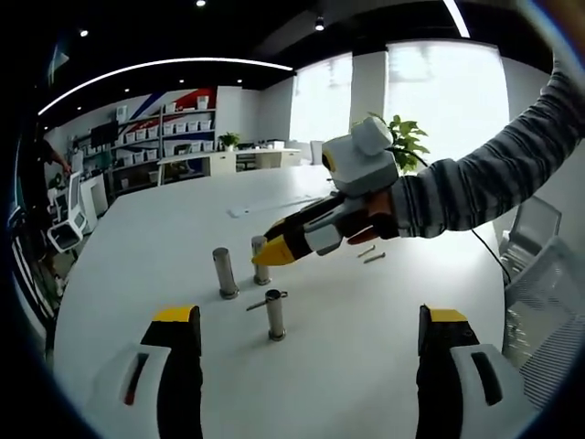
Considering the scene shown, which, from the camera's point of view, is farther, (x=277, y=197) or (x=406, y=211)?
(x=277, y=197)

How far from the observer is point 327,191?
71.2 centimetres

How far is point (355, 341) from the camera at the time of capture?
0.174 m

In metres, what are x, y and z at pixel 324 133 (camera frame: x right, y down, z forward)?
(0.381, -1.729, 3.445)

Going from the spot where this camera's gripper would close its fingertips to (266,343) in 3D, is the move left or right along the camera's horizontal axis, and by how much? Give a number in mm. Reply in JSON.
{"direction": "left", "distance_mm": 43}

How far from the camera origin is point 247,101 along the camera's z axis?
4596mm

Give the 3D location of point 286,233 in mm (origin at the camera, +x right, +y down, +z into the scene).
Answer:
(-20, 10, 203)

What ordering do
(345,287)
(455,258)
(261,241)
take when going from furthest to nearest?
1. (455,258)
2. (345,287)
3. (261,241)

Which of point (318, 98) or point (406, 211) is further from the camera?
point (318, 98)

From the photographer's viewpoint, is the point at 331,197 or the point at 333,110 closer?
the point at 331,197

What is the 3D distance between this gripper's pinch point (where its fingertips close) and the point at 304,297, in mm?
124

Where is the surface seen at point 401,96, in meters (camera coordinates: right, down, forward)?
(1.365, -1.799, 2.055)

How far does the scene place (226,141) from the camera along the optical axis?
291.6 cm

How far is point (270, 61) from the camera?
3.156 meters

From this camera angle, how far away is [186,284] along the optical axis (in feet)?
0.748

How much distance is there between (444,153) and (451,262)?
2338mm

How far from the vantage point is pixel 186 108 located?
375.6 centimetres

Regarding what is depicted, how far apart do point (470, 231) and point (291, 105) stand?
179.37 inches

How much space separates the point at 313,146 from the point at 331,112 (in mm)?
2074

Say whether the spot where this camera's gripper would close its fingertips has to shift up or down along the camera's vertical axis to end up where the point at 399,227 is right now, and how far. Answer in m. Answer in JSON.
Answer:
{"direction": "up", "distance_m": 0.055}

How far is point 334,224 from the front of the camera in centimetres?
19.0

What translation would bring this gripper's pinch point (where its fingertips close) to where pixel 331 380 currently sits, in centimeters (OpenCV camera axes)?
(2.0, 8.4, 1.8)

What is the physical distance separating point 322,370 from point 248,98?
6.054 m

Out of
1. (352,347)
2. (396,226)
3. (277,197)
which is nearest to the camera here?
(352,347)

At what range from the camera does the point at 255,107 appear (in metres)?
4.811

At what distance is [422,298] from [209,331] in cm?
28.0

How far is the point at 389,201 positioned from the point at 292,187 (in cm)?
59.5
